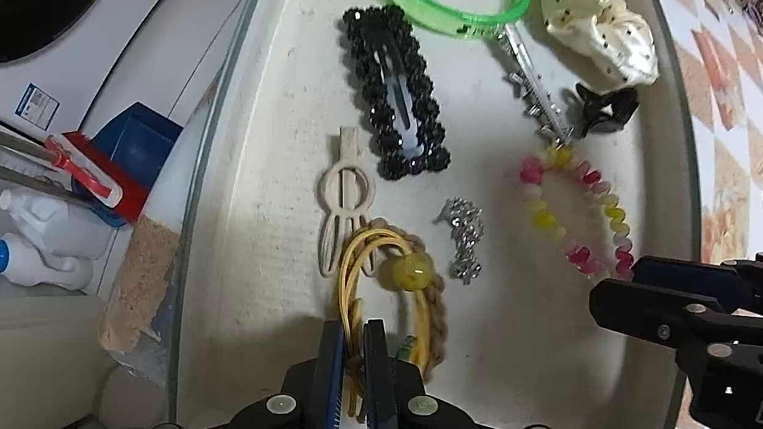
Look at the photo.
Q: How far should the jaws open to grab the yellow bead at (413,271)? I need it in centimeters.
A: Just about 1.6 centimeters.
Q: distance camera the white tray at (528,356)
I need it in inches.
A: Close to 5.5 inches.
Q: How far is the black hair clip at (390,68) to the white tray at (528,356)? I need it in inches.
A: Somewhere around 5.2 inches.
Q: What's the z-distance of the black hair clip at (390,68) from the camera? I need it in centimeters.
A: Around 14.1 centimeters.
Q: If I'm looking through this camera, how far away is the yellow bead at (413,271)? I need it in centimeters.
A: Somewhere near 13.0 centimeters.
